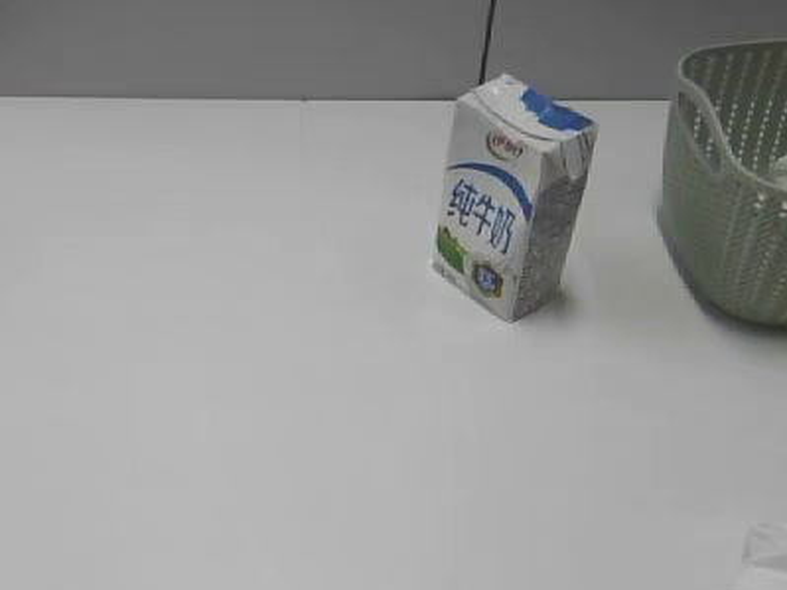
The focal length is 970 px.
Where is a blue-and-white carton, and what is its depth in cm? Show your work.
Position in the image: (519, 152)
Edges: (486, 305), (532, 89)
Apparent size = sqrt((532 - 486)^2 + (305 - 89)^2) = 221 px
Physical size ≈ 11.1 cm
Depth = focal length * physical size / apparent size = 970 * 11.1 / 221 = 48.7 cm
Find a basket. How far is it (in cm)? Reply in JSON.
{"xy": [778, 255], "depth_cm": 46.8}
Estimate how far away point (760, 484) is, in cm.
44.6
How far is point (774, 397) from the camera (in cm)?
48.3
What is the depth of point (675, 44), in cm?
64.3
